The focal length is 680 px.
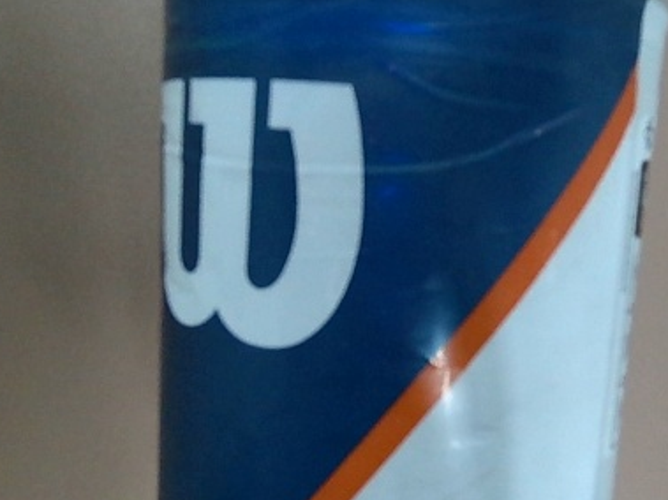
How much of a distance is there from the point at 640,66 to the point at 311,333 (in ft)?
0.176

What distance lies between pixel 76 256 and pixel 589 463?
0.190 meters

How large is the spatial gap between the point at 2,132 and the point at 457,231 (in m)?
0.205

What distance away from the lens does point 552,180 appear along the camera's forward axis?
0.264 feet

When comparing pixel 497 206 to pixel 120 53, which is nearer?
pixel 497 206

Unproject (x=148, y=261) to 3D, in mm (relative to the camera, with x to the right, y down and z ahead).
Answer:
(-60, 4, 234)

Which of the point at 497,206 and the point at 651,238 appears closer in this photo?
the point at 497,206

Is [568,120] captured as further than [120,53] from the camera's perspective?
No

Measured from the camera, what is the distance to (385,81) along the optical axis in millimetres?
77

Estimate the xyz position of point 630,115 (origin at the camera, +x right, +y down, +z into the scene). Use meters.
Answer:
(0.038, -0.017, 0.083)

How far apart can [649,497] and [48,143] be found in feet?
0.772

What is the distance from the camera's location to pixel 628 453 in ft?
0.727

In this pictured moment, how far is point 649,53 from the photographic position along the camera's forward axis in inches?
3.35

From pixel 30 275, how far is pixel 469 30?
198 millimetres

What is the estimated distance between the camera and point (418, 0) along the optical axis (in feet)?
0.249

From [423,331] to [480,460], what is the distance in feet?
0.059

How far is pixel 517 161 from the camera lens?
0.259ft

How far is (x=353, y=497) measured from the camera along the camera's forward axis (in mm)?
83

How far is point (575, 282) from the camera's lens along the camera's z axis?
83 mm

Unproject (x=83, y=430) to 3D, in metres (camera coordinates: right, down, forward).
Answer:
(-0.080, 0.059, 0.230)

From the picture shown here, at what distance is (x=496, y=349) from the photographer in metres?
0.081
